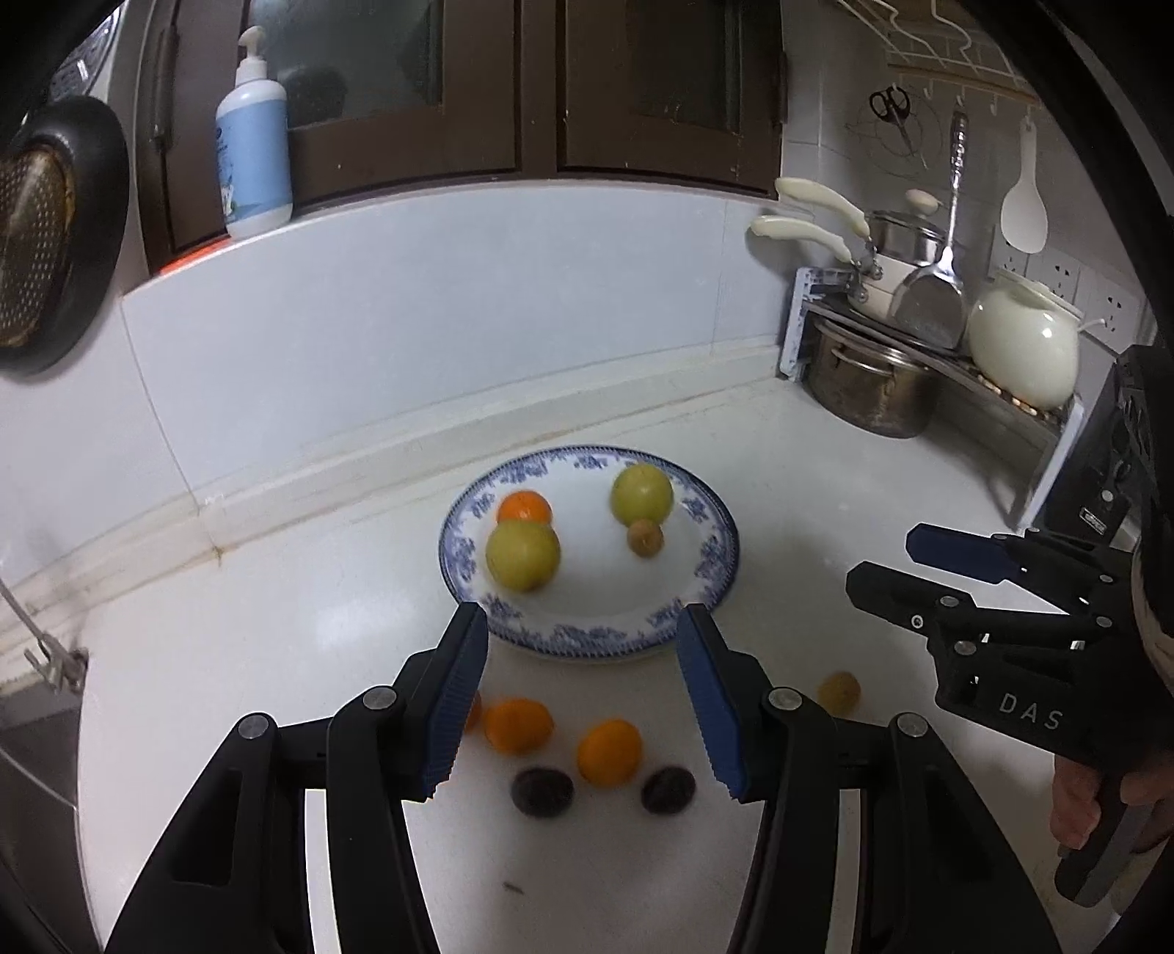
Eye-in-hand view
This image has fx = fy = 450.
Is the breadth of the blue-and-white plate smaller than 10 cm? no
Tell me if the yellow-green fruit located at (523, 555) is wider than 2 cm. yes
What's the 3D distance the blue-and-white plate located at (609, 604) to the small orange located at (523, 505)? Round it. About 9 cm.
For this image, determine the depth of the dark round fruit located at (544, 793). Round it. Looks like 17 cm.
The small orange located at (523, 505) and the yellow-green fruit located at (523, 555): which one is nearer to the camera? I'd say the yellow-green fruit.
